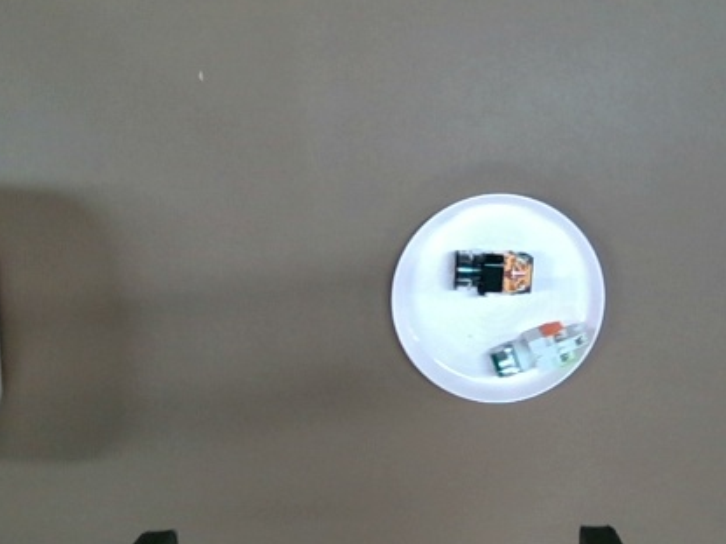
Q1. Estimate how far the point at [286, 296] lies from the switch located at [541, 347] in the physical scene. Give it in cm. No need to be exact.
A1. 23

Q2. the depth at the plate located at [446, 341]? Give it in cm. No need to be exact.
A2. 61

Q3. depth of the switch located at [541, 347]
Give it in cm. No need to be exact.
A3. 57

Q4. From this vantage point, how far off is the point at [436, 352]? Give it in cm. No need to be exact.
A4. 61

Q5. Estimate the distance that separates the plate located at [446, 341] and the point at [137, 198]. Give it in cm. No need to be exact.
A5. 30

